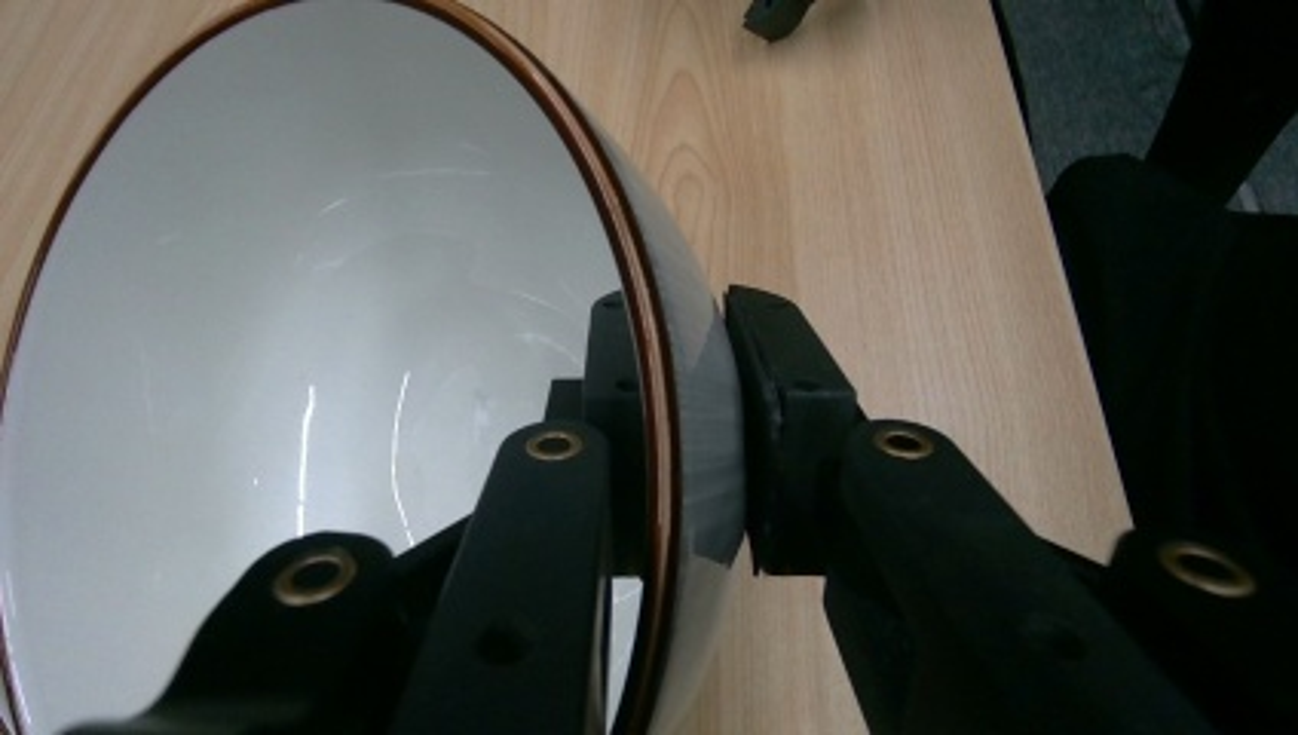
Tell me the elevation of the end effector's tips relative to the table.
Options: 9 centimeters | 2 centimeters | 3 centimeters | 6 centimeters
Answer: 9 centimeters
